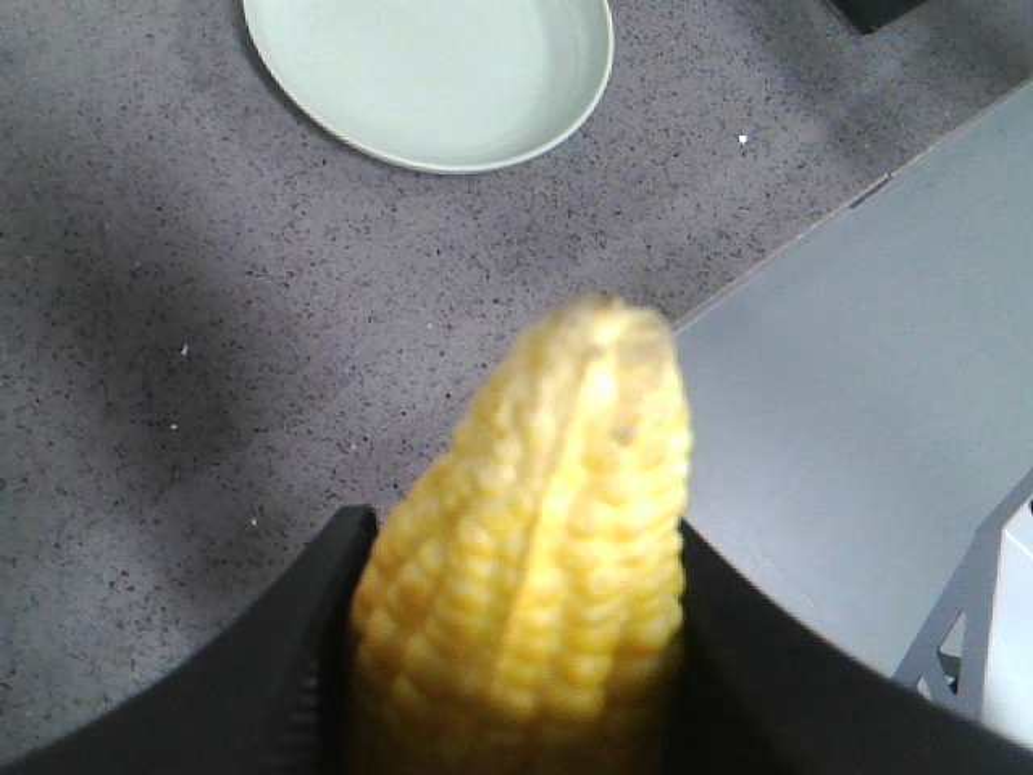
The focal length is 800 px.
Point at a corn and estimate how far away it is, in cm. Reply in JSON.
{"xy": [518, 612], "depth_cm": 8.5}
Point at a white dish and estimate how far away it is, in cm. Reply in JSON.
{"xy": [428, 84], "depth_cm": 43.7}
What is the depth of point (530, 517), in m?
0.09
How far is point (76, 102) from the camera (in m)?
0.40
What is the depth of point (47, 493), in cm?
33.3
